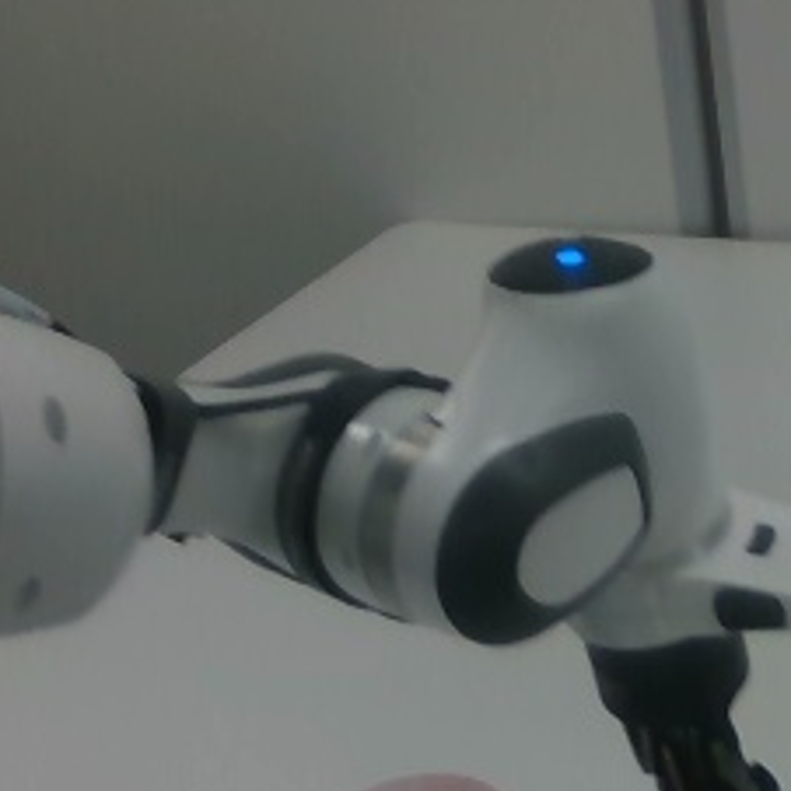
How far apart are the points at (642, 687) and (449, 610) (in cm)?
15.6
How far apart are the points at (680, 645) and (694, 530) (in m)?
0.06
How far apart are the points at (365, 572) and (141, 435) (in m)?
0.17
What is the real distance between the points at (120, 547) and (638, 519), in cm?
25.2
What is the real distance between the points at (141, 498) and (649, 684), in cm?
32.8
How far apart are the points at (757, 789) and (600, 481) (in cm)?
20.4
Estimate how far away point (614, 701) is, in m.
0.99
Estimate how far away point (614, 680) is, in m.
0.98
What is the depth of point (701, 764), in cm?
100.4
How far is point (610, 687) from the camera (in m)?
0.99
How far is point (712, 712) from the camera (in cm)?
99.1
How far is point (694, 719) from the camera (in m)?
0.99
